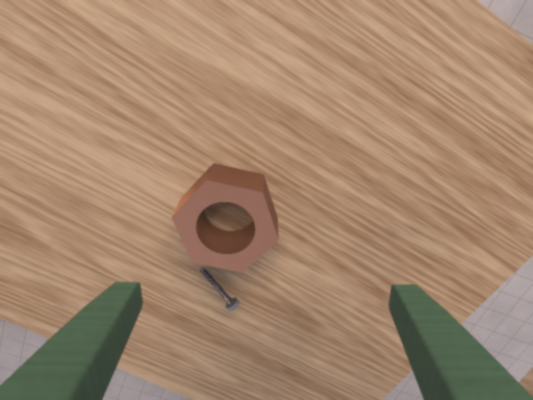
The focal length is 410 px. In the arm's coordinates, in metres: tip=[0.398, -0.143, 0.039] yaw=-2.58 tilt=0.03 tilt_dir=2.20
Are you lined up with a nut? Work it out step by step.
Nut: at (217, 240)
Where the gripper would land: (267, 183)
Offset right in the picture ≈ -0.022 m
Offset up in the picture ≈ -0.023 m
Picture right, in the arm's axes = (cos(yaw), sin(yaw)) = (cos(-2.58), sin(-2.58)) = (-0.846, -0.533)
Picture up, in the arm's axes = (-sin(yaw), cos(yaw)) = (0.533, -0.846)
Move = offset right * picture right + offset up * picture up = -0.022 * (-0.846, -0.533) + (-0.023) * (0.533, -0.846) = (0.006, 0.031) m
Goal = tip + move = (0.398, -0.143) + (0.006, 0.031) = (0.404, -0.112) m
Length of the move = sqrt(0.006^2 + 0.031^2) = 0.032 m
Lined up (within 0.02 m)? 0.032 >= 0.02, so no
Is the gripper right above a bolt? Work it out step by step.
Bolt: at (230, 302)
Where the gripper would land: (267, 183)
Offset right in the picture ≈ -0.019 m
Offset up in the picture ≈ -0.062 m
Picture right, in the arm's axes = (cos(yaw), sin(yaw)) = (cos(-2.58), sin(-2.58)) = (-0.846, -0.533)
Picture up, in the arm's axes = (-sin(yaw), cos(yaw)) = (0.533, -0.846)
Move = offset right * picture right + offset up * picture up = -0.019 * (-0.846, -0.533) + (-0.062) * (0.533, -0.846) = (-0.017, 0.063) m
Goal = tip + move = (0.398, -0.143) + (-0.017, 0.063) = (0.381, -0.080) m
Length of the move = sqrt((-0.017)^2 + 0.063^2) = 0.065 m
Lined up (within 0.02 m)? 0.065 >= 0.02, so no
